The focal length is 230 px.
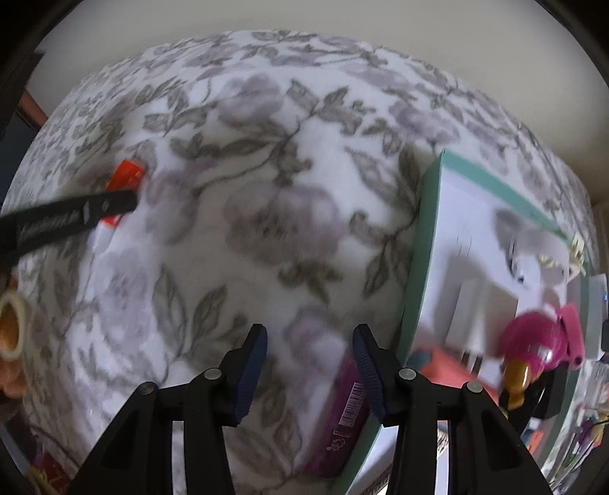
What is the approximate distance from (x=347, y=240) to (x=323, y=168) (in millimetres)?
52

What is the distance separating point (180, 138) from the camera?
0.151m

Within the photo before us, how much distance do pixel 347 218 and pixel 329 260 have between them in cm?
2.9

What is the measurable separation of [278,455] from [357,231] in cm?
14.9

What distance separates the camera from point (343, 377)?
0.122 m

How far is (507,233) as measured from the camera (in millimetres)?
138

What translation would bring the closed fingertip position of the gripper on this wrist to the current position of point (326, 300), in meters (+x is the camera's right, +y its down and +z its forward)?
(0.009, -0.018, 0.001)

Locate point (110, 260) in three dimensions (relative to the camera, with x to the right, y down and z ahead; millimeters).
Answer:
(-151, -6, 132)

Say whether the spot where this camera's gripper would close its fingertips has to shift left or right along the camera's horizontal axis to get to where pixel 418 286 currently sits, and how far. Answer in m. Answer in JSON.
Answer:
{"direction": "right", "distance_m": 0.054}

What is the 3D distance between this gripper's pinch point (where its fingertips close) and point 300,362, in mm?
18

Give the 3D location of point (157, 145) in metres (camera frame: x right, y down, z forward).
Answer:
(-0.130, -0.106, 0.150)

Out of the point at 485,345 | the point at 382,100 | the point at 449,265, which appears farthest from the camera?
the point at 382,100

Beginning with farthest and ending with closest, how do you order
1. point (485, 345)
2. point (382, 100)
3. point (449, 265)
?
point (382, 100) → point (449, 265) → point (485, 345)

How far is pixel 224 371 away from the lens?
0.080m

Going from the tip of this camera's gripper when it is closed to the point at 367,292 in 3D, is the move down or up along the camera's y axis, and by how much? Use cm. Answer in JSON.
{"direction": "up", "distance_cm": 2.3}

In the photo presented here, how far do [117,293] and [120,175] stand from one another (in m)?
0.087

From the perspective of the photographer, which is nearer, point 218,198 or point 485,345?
point 485,345

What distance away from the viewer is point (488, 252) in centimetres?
13.5

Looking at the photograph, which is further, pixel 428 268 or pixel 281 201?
pixel 281 201

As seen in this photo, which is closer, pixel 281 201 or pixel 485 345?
pixel 485 345

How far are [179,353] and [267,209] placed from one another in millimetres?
105

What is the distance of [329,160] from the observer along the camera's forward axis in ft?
0.484

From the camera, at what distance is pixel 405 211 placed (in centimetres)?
14.2

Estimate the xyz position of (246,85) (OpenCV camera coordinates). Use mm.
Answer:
(-57, -170, 163)

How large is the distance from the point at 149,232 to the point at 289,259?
103 mm

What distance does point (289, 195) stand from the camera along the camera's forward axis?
142 mm

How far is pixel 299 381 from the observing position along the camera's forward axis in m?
0.121
